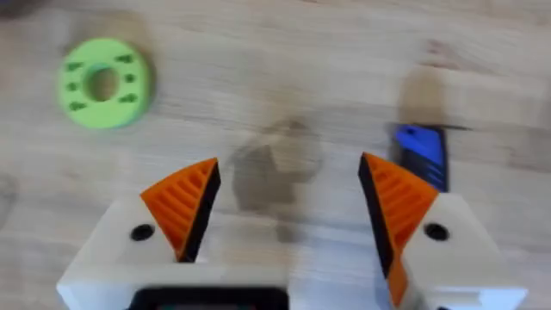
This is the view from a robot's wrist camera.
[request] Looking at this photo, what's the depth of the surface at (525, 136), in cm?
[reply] About 32.1 cm.
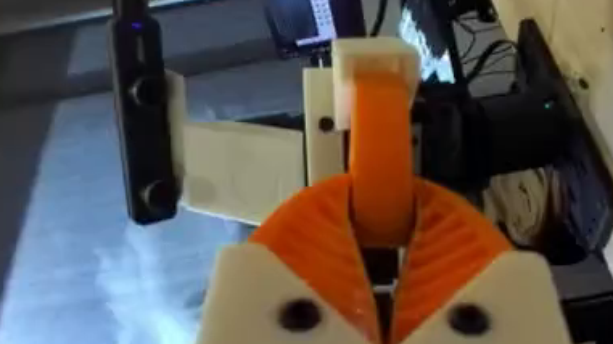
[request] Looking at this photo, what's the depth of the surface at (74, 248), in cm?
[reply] About 276.0 cm.
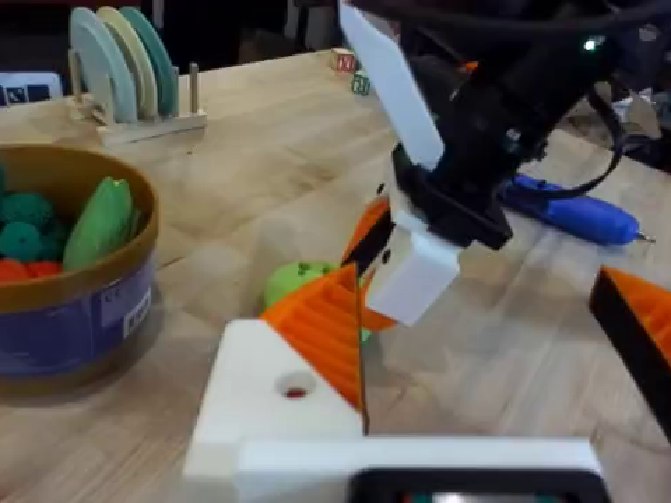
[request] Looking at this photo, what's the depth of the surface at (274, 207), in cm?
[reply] About 51.7 cm.
